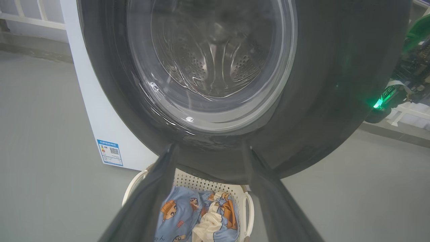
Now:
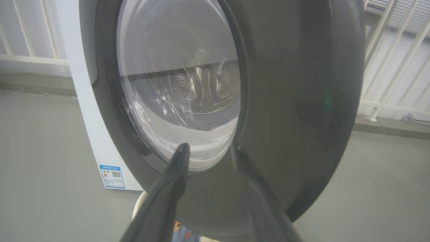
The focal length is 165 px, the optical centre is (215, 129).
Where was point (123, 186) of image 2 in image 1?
[120, 163]
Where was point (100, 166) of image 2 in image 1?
[97, 140]
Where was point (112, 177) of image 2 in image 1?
[110, 153]
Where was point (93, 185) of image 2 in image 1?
[92, 159]
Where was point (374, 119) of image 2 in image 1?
[395, 123]
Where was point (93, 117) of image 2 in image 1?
[90, 87]
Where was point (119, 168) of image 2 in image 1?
[117, 145]
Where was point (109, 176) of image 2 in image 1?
[107, 152]
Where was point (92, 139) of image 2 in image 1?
[89, 111]
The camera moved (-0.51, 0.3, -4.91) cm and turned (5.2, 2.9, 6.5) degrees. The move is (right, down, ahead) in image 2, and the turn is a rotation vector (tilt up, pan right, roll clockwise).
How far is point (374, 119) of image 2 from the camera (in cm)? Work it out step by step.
Same point in image 1: (395, 123)
Lens distortion: too large to triangulate
Depth by eye ~ 147.0 cm
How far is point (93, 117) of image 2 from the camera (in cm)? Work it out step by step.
Same point in image 1: (90, 87)
Lens distortion: small
With the camera's turn undone = (90, 87) rotated by (-5.2, -2.9, -6.5) degrees = (75, 116)
Shift in x = 75 - 93 = -18 px
Pixels from centre = 75 - 215 = -140 px
Depth = (focal length * move right - pixels from centre * move ahead) / shift = (165 * (-0.51) - (-140) * (-4.91)) / (-18) = (-84.15 - 687.4) / (-18) = -771.55 / (-18) = 42.9 cm
